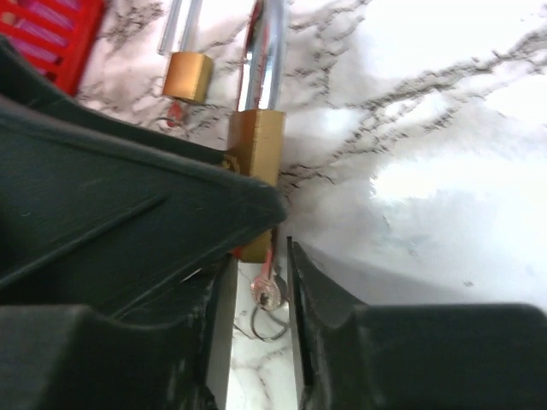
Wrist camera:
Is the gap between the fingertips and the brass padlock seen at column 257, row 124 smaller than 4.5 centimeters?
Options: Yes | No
No
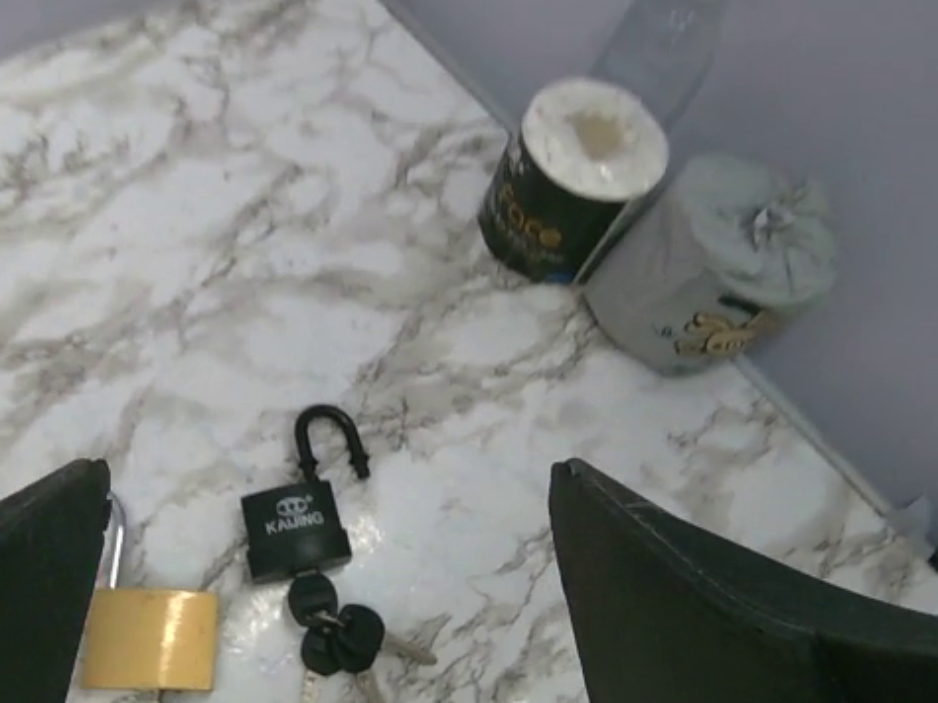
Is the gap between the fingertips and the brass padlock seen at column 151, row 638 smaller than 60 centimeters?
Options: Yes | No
Yes
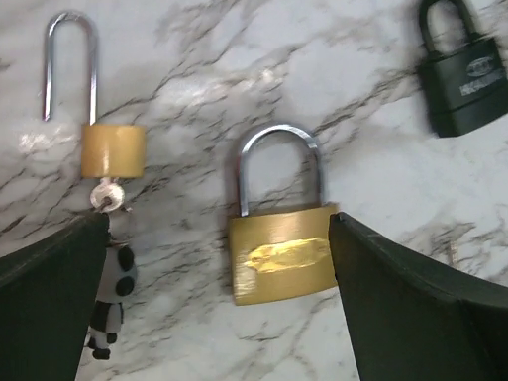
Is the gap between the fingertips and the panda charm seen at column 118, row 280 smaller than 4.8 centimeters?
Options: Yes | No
No
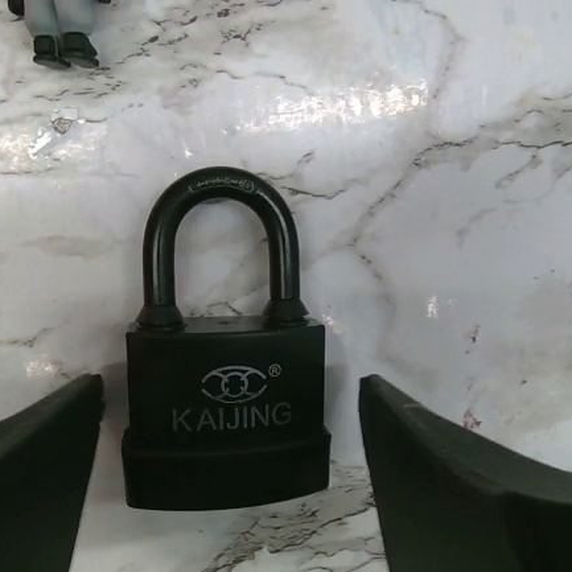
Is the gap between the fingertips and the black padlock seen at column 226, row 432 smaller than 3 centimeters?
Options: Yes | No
Yes
